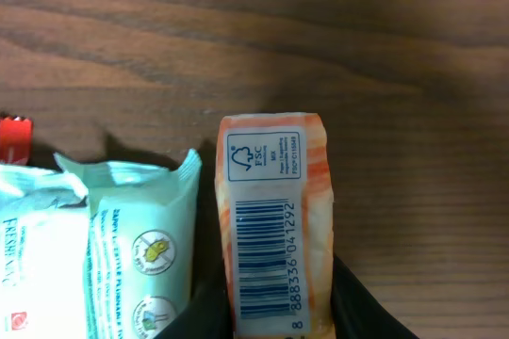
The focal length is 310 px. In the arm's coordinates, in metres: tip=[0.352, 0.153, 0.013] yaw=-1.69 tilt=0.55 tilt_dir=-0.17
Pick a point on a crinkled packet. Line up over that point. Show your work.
Crinkled packet: pixel (32, 215)
Going straight down, the gripper lands at: (272, 280)
Offset right in the picture ≈ -0.073 m
Offset up in the picture ≈ 0.019 m
Picture right, in the arm's axes = (cos(yaw), sin(yaw)) = (cos(-1.69), sin(-1.69)) = (-0.119, -0.993)
Picture up, in the arm's axes = (-sin(yaw), cos(yaw)) = (0.993, -0.119)
Move = offset right * picture right + offset up * picture up = -0.073 * (-0.119, -0.993) + 0.019 * (0.993, -0.119) = (0.028, 0.070) m
Target = tip + move = (0.352, 0.153) + (0.028, 0.070) = (0.380, 0.223) m
Distance to move = sqrt(0.028^2 + 0.070^2) = 0.075 m
Lined up before moving (within 0.02 m)? 0.075 >= 0.02, so no
